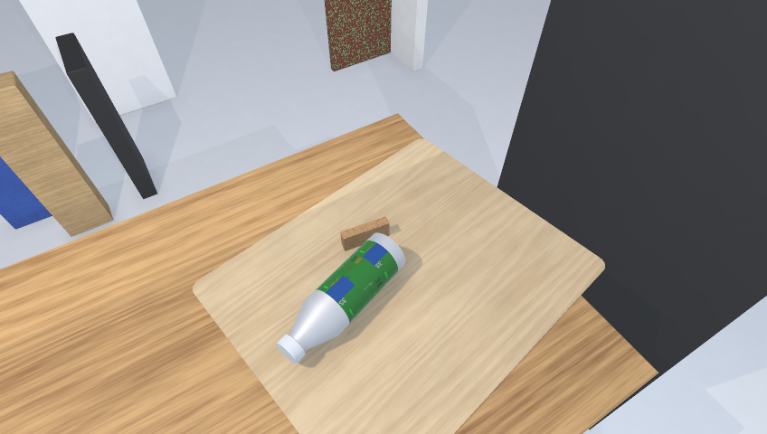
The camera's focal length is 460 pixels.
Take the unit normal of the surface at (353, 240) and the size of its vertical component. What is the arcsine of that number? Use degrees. 1 degree
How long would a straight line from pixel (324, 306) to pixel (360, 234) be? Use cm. 12 centimetres
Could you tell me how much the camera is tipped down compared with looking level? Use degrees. 51 degrees
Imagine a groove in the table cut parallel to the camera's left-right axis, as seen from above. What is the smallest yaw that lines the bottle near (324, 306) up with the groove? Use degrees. 51 degrees
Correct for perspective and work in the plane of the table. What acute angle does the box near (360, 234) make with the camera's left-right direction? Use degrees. 24 degrees
